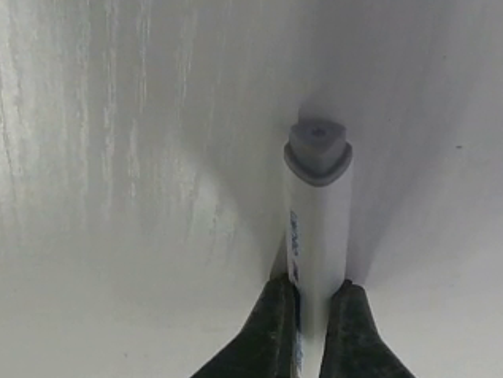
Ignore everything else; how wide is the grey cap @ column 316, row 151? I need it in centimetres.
The width of the grey cap @ column 316, row 151 is 1.2 cm.
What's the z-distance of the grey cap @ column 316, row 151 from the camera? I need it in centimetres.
From where the picture was taken, the grey cap @ column 316, row 151 is about 10.7 cm away.
